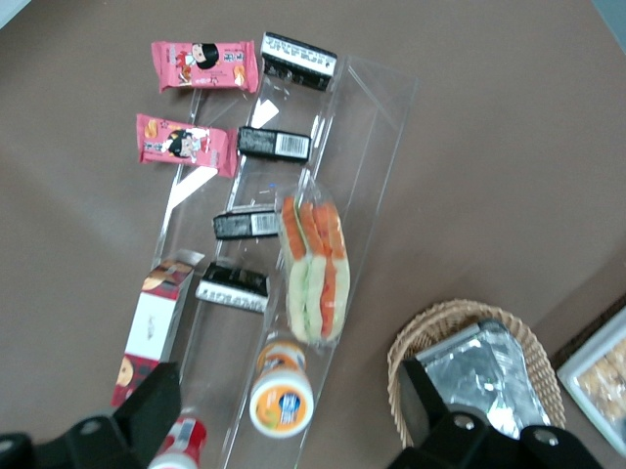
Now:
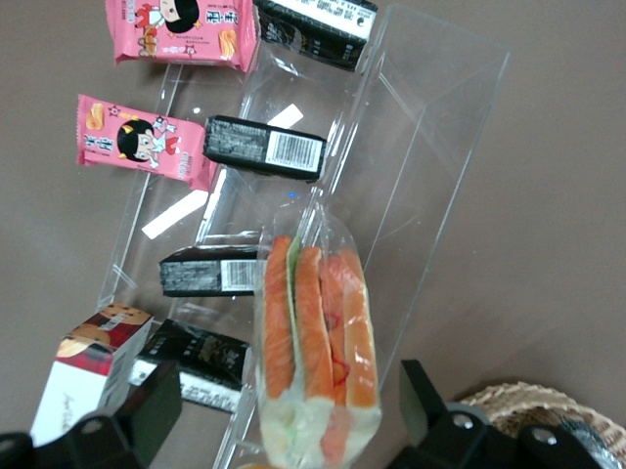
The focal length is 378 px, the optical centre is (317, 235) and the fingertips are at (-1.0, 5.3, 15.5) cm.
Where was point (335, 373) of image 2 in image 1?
[325, 249]
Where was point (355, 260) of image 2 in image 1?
[334, 203]
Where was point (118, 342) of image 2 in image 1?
[179, 280]
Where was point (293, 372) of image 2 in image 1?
[306, 250]
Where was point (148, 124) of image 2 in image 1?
[188, 132]
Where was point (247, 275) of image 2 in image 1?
[268, 223]
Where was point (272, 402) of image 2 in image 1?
[296, 262]
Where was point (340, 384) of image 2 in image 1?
[328, 251]
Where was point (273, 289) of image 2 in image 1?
[288, 222]
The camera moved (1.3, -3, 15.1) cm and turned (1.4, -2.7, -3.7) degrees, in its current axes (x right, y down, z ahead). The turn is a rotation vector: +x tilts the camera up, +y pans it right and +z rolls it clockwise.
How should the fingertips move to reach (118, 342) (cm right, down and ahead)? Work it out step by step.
In image 1: (179, 280)
Lens distortion: small
Without the rotation = (179, 280) rotated by (-1.4, 2.7, 3.7) degrees = (196, 280)
Disparity in x = 196 - 118 = 78 px
Pixels from centre = 196 - 317 = -121 px
Depth = (focal length * move right - pixels from centre * move ahead) / disparity = (378 * 1.3 - (-121) * 15.1) / 78 = (491.4 - (-1827.1)) / 78 = 2318.5 / 78 = 29.7 cm
Right of the camera ≈ -15.8 cm
Down from the camera ≈ 8.5 cm
Offset = (right, down, depth) - fingertips = (-15.8, 8.5, 29.7) - (-1.0, 5.3, 15.5) = (-14.8, 3.2, 14.2) cm
Between the fingers? no
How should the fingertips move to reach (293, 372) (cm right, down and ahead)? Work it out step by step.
In image 1: (306, 250)
Lens distortion: small
Without the rotation = (306, 250) rotated by (-1.4, 2.7, 3.7) degrees = (323, 259)
Disparity in y = 259 - 372 = -113 px
Pixels from centre = 259 - 235 = 24 px
Depth = (focal length * move down - pixels from centre * move ahead) / disparity = (378 * (-3) - 24 * 15.1) / (-113) = (-1134 - 362.4) / (-113) = -1496.4 / (-113) = 13.2 cm
Right of the camera = (x - centre x) * depth / focal length = (293 - 317) * 13.2 / 378 = -0.8 cm
Down from the camera = (y - centre y) * depth / focal length = (372 - 235) * 13.2 / 378 = 4.8 cm
Offset = (right, down, depth) - fingertips = (-0.8, 4.8, 13.2) - (-1.0, 5.3, 15.5) = (0.2, -0.5, -2.3) cm
Between the fingers? yes
